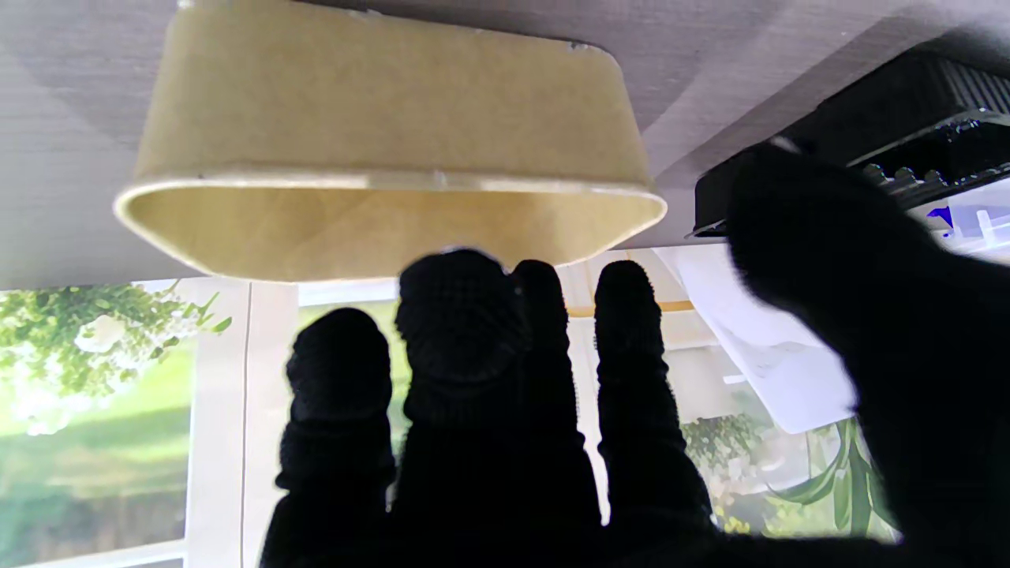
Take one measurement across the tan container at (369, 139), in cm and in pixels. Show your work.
Physical span ≈ 14.3 cm
Opposite edges: (147, 122), (657, 196)
Apparent span = sqrt((657 - 147)^2 + (196 - 122)^2) = 515 px
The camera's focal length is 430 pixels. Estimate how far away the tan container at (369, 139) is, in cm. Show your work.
Depth = focal length * physical span / apparent span = 430 * 14.3 / 515 = 11.9 cm
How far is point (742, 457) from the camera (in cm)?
39.8
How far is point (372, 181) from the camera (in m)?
0.110
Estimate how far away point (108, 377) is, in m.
0.352
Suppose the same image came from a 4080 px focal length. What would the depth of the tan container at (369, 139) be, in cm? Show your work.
Depth = focal length * physical span / apparent span = 4080 * 14.3 / 515 = 113.3 cm
